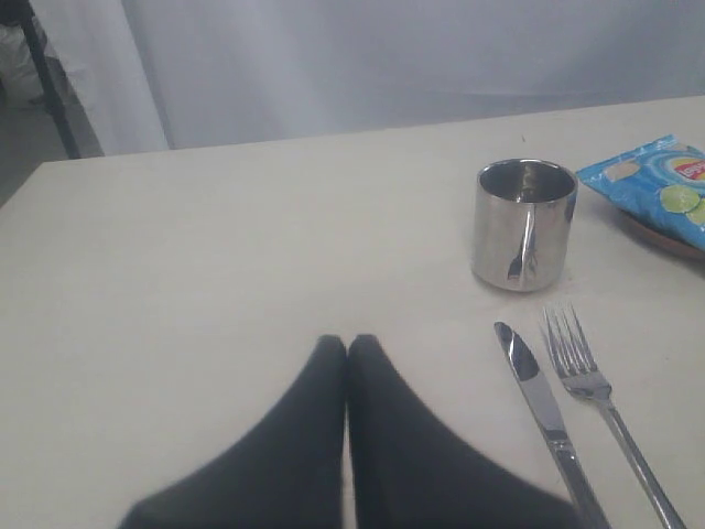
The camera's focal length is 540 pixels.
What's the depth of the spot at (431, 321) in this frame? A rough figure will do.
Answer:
Around 39 centimeters.
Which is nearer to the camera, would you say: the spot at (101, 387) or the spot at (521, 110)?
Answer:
The spot at (101, 387), it seems.
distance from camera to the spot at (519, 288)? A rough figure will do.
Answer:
The spot at (519, 288) sits about 40 centimeters away.
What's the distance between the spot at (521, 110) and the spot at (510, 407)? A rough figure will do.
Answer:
roughly 64 centimeters
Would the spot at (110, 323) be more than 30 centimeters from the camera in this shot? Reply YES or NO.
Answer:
YES
